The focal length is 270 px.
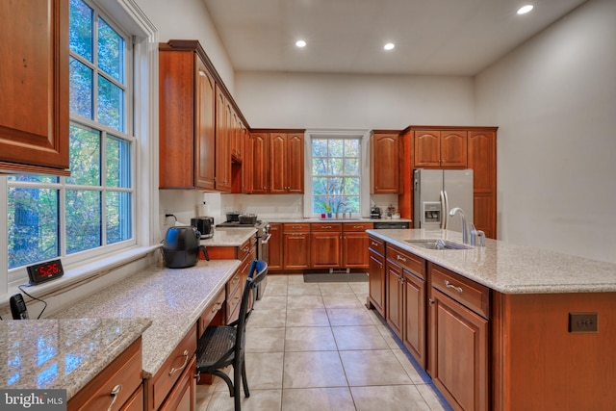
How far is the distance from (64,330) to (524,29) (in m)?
5.45

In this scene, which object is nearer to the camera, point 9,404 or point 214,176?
point 9,404

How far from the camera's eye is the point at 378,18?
351cm

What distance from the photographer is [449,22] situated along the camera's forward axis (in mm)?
3604

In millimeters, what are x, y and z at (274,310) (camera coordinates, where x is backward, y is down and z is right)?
(-3129, 1207, -382)

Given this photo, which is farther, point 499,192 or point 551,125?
point 499,192

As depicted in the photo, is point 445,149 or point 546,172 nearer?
point 546,172

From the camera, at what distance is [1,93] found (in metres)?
0.63

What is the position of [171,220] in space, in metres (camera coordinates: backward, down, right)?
(-2.36, 0.13, -1.18)

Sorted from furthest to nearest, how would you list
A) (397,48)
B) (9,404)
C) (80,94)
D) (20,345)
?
1. (397,48)
2. (80,94)
3. (20,345)
4. (9,404)

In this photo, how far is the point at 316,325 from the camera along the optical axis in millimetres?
2748

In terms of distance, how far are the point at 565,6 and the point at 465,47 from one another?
1.15 m

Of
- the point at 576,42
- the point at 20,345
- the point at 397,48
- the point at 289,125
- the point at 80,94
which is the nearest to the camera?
the point at 20,345

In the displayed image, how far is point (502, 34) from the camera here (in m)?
3.86

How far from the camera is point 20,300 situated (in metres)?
0.90

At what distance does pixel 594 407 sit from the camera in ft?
3.96

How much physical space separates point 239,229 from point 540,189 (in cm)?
410

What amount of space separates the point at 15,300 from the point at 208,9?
363cm

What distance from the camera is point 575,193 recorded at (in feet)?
10.7

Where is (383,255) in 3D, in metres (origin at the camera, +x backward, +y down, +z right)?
(-2.69, 0.49, 0.75)

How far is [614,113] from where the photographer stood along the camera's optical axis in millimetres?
2869

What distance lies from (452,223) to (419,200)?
2.13 feet

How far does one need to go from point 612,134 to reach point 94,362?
176 inches
